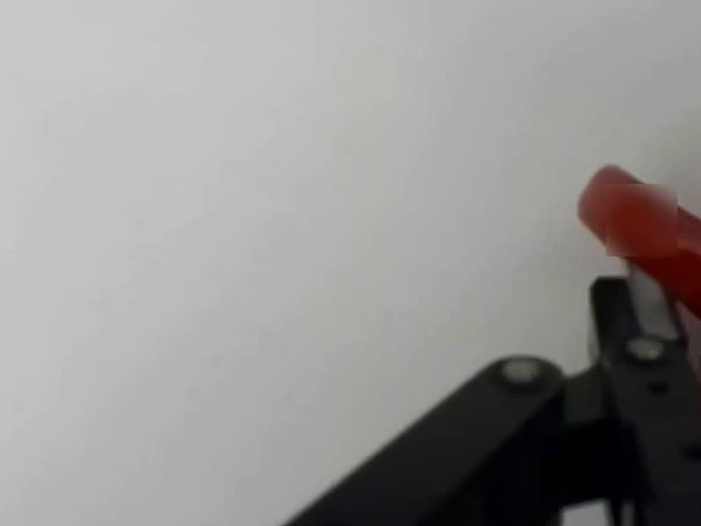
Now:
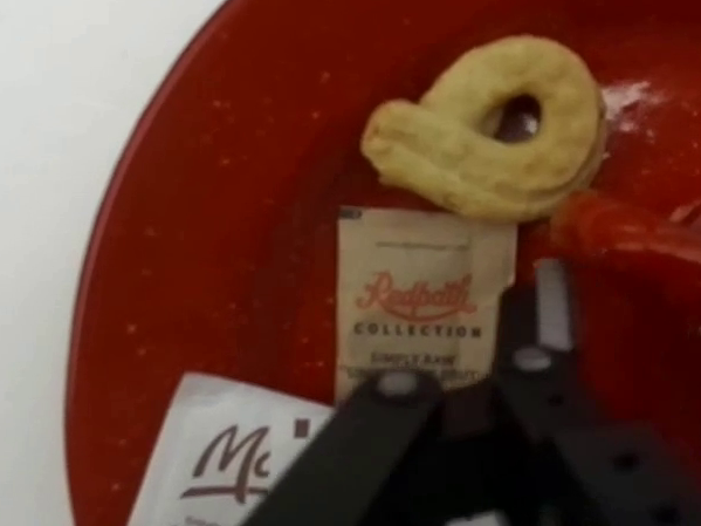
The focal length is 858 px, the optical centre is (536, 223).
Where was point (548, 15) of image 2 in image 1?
out of view
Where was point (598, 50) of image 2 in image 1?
out of view
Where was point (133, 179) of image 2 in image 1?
out of view
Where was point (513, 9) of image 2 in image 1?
out of view
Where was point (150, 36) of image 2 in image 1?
out of view
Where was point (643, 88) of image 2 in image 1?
out of view
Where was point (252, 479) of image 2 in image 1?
out of view
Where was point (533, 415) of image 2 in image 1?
on the gripper
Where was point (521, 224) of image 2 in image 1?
out of view
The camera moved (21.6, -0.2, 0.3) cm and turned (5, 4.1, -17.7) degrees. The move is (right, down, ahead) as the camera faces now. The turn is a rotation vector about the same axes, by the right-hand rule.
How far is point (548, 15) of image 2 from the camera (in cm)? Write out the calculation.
Same point in image 1: out of view, so can't triangulate
Depth by eye ≈ 20.3 cm
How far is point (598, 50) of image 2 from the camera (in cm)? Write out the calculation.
Same point in image 1: out of view, so can't triangulate
Depth by eye ≈ 20.7 cm
